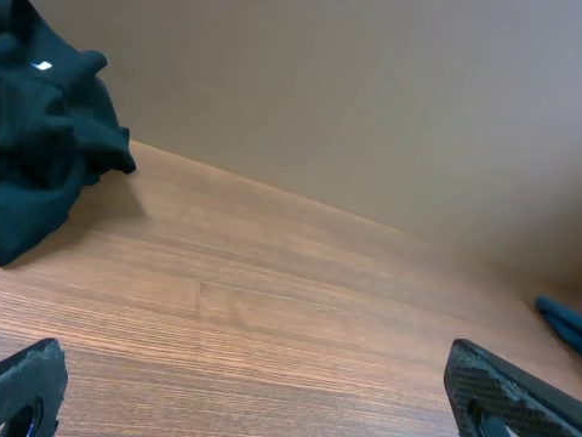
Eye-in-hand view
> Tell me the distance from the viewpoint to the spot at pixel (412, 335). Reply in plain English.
It's 0.479 meters away.
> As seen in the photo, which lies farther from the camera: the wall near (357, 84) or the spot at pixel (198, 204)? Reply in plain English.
The wall near (357, 84) sits farther back.
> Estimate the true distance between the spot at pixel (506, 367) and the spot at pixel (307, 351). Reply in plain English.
Around 0.308 meters, point to point.
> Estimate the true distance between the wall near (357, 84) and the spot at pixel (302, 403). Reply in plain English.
Close to 0.441 meters.
